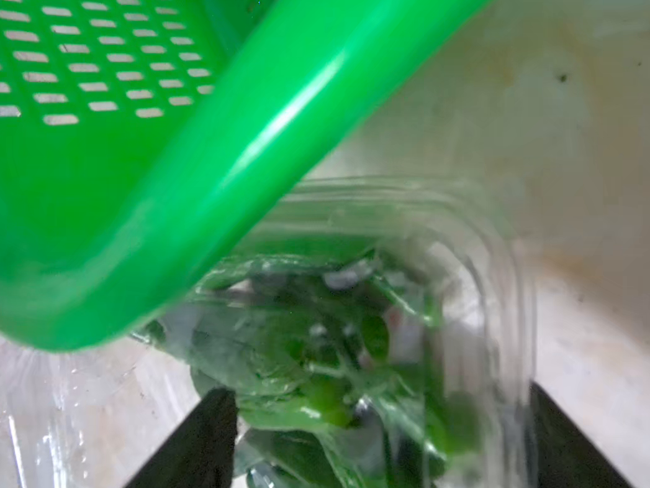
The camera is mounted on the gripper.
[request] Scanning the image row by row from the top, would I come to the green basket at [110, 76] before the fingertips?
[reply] Yes.
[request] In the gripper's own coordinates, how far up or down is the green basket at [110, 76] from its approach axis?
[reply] You'd move 5.7 centimeters up.
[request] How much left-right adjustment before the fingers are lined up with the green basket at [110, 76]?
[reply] Just about 8.4 centimeters left.
